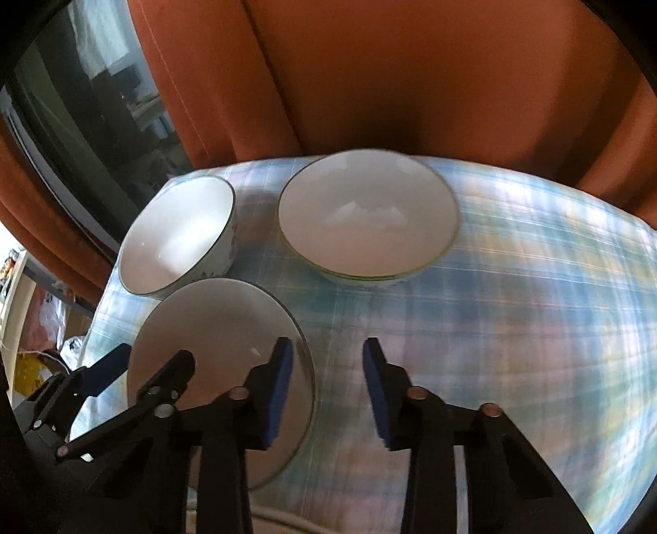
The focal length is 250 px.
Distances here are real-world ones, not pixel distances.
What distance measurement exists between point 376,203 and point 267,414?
178 mm

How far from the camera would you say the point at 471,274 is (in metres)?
0.195

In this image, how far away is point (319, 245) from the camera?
190mm

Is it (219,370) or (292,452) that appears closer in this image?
(292,452)

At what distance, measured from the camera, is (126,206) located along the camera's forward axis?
827mm

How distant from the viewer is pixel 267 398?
0.078 m

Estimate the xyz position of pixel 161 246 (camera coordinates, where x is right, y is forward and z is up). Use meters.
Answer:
(-0.165, 0.213, 0.035)

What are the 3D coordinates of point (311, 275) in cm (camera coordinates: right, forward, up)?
(-1.3, 21.4, 0.5)

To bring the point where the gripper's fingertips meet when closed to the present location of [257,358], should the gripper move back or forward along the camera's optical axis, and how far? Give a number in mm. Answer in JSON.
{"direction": "forward", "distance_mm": 26}

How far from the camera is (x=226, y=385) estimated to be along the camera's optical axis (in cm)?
15.6

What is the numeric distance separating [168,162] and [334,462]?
151.2 cm

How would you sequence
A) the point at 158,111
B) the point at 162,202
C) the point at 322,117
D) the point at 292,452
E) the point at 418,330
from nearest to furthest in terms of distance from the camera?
the point at 292,452 → the point at 418,330 → the point at 162,202 → the point at 322,117 → the point at 158,111

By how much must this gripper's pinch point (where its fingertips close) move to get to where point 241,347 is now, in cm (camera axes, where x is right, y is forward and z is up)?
(-5.6, 2.5, -0.6)

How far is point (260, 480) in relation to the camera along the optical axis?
8.6 cm

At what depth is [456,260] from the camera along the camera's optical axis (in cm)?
20.3

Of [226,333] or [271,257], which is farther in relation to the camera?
[271,257]

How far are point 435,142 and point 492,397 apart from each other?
28.2 cm

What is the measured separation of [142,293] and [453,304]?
23.6 cm

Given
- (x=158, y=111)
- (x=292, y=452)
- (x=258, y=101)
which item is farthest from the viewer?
(x=158, y=111)

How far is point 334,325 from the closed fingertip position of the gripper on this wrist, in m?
0.061

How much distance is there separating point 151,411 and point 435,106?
0.337 metres

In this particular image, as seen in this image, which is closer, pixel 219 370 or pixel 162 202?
pixel 219 370

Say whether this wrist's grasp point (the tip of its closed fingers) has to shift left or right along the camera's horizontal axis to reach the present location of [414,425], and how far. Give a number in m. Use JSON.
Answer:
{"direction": "right", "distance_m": 0.027}

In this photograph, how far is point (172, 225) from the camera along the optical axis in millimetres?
214

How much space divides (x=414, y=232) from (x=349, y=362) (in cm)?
11.1

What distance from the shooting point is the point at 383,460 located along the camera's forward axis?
138 mm

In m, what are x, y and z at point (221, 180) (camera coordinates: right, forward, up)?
(-0.090, 0.190, 0.086)
